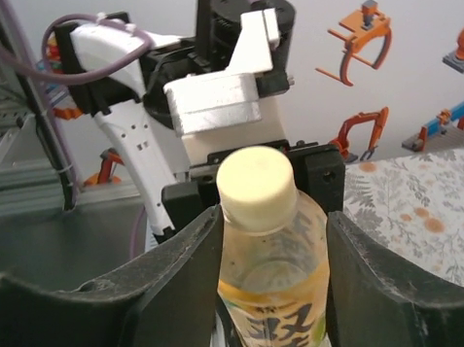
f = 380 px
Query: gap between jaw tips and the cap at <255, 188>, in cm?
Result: Looks like 1.6cm.
